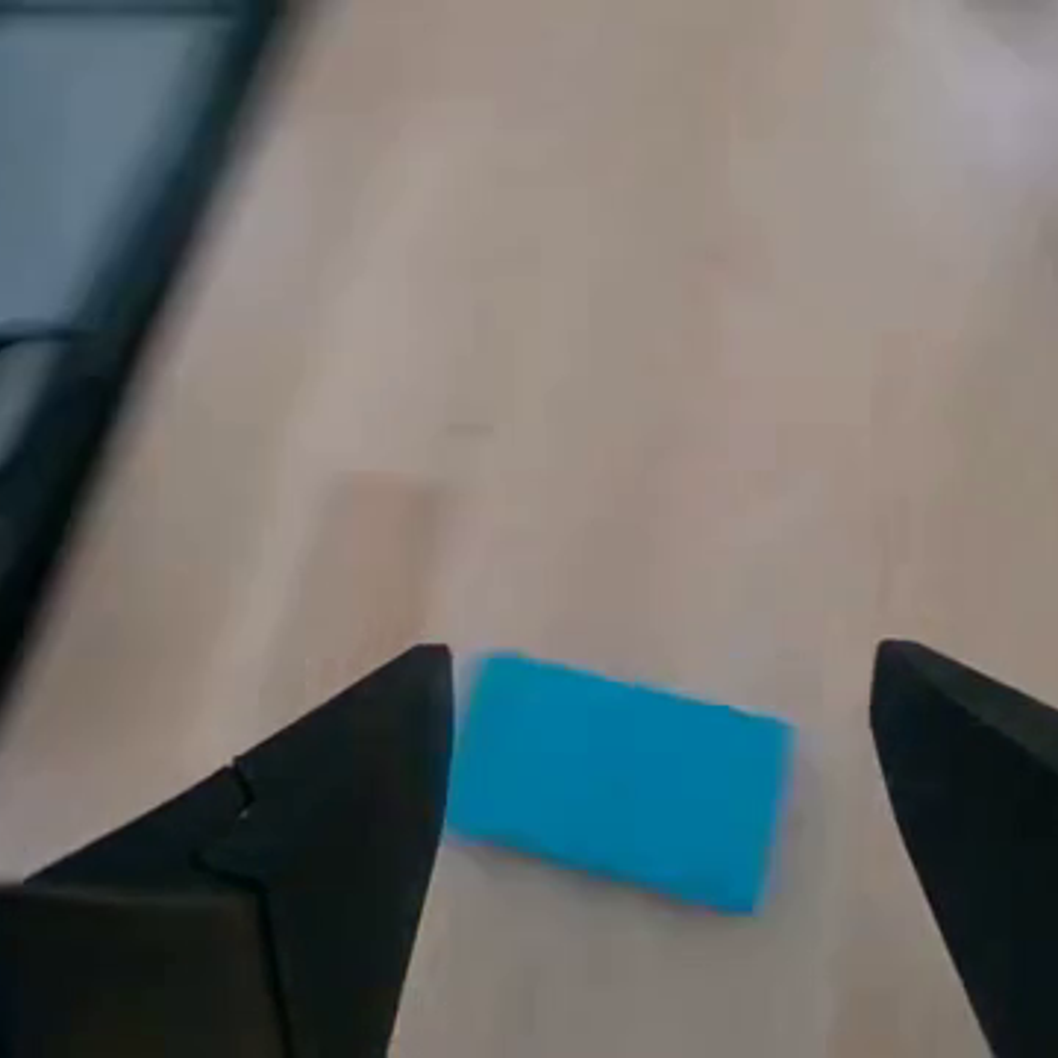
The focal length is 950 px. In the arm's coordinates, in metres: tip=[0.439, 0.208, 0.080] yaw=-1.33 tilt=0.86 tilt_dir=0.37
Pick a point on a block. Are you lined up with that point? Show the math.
Block: pixel (618, 780)
Going straight down, the gripper lands at: (699, 814)
Gap right in the image ~ -0.015 m
Gap up in the image ~ 0.006 m
Image right, in the arm's axes = (cos(yaw), sin(yaw)) = (cos(-1.33), sin(-1.33)) = (0.238, -0.971)
Image up, in the arm's axes = (-sin(yaw), cos(yaw)) = (0.971, 0.238)
Move = gap right * image right + gap up * image up = -0.015 * (0.238, -0.971) + 0.006 * (0.971, 0.238) = (0.002, 0.016) m
New position = tip + move = (0.439, 0.208) + (0.002, 0.016) = (0.441, 0.224) m
Length of the move = sqrt(0.002**2 + 0.016**2) = 0.016 m
Lined up (within 0.02 m)? 0.016 < 0.02, so yes
